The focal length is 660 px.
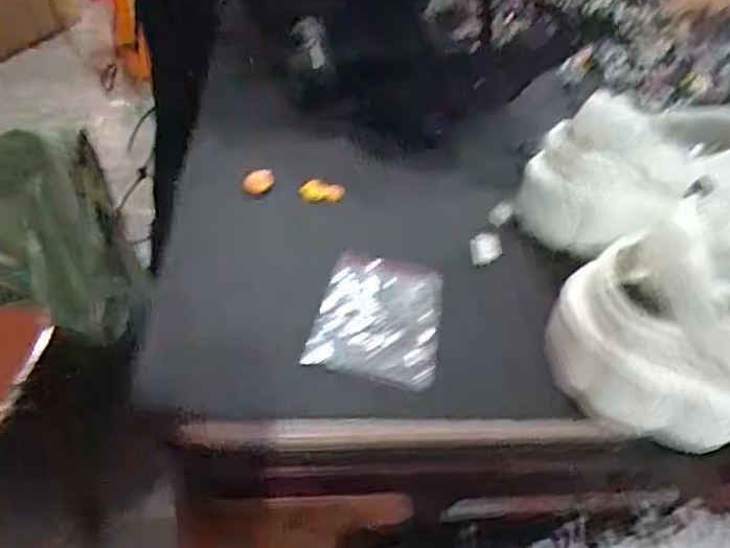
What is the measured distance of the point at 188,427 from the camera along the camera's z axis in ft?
1.14

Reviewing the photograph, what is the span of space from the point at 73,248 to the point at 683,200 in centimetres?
111.7

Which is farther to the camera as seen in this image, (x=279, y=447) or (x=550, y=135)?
(x=550, y=135)

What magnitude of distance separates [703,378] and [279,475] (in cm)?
22.5

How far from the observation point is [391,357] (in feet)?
1.29

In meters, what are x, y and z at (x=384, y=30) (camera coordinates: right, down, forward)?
(0.028, -0.347, 0.944)

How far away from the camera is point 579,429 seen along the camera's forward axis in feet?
1.23

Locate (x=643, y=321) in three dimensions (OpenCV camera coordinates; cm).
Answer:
(14.3, 2.4, 34.3)

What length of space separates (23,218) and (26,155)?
130 millimetres

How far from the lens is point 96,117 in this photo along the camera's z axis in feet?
7.18

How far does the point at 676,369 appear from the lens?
1.099 ft

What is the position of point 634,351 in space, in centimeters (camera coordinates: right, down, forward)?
(13.9, 4.0, 34.5)

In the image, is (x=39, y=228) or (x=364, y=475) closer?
(x=364, y=475)

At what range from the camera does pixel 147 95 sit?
193.6 cm

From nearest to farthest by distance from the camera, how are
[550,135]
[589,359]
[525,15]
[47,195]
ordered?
[589,359], [550,135], [525,15], [47,195]

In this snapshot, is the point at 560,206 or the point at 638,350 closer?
the point at 638,350

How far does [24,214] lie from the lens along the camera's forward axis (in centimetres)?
127.5

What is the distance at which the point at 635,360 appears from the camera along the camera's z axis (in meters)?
0.34

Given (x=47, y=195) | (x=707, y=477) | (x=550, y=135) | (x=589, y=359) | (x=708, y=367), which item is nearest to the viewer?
(x=708, y=367)

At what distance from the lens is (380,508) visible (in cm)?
39.0

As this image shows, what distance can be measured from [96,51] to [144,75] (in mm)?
230

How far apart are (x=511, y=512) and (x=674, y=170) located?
0.25 metres

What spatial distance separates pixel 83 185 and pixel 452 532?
1045mm
